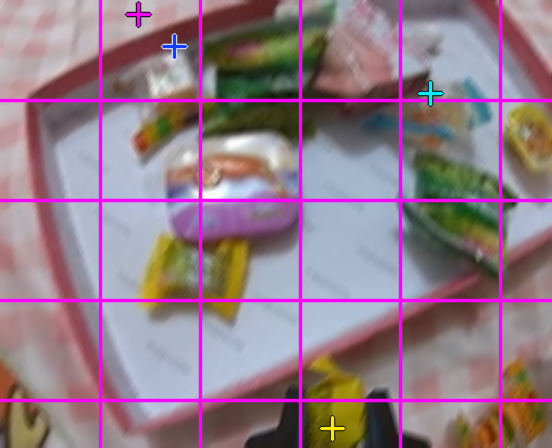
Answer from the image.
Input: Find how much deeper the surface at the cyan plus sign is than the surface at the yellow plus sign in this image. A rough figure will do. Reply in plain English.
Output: 9 cm.
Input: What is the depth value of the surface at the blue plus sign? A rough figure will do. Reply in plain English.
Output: The camera is 20 cm from the surface at the blue plus sign.
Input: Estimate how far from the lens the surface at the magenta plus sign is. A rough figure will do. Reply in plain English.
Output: Its depth is about 24 cm.
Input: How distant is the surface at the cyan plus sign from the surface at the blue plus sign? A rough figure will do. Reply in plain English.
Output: My estimate is 13 cm.
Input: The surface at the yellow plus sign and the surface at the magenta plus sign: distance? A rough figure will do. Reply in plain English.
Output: Somewhere around 26 cm.
